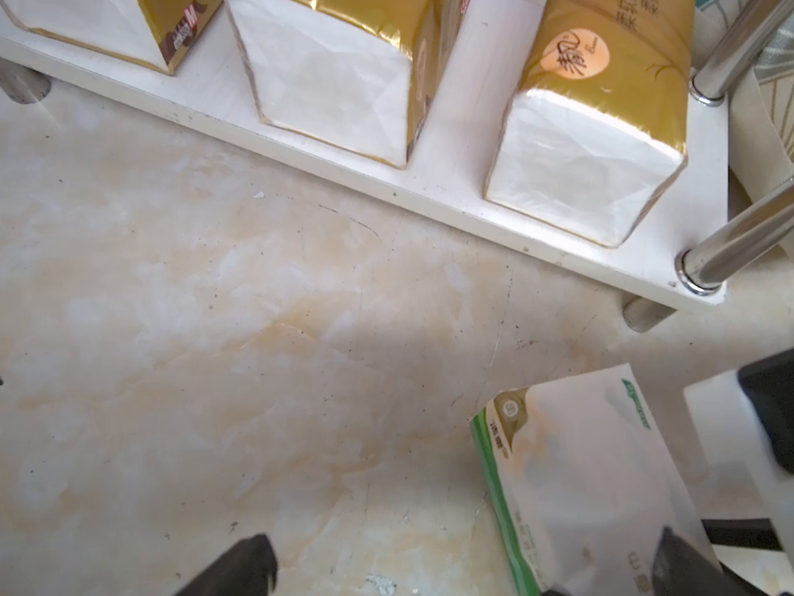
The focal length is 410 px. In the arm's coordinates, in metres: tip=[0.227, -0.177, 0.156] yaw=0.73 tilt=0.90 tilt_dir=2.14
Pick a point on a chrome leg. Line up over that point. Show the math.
Chrome leg: pixel (25, 85)
Spot straight below the gripper: (404, 534)
Gap right in the image ≈ -0.265 m
Gap up in the image ≈ 0.259 m
Image right, in the arm's axes = (cos(yaw), sin(yaw)) = (cos(0.73), sin(0.73)) = (0.745, 0.667)
Image up, in the arm's axes = (-sin(yaw), cos(yaw)) = (-0.667, 0.745)
Move = gap right · image right + gap up · image up = -0.265 · (0.745, 0.667) + 0.259 · (-0.667, 0.745) = (-0.370, 0.016) m
New position = tip + move = (0.227, -0.177) + (-0.370, 0.016) = (-0.143, -0.161) m
Length of the move = √((-0.370)² + 0.016²) = 0.370 m
Lined up before the move (within 0.02 m)? 0.370 ≥ 0.02, so no
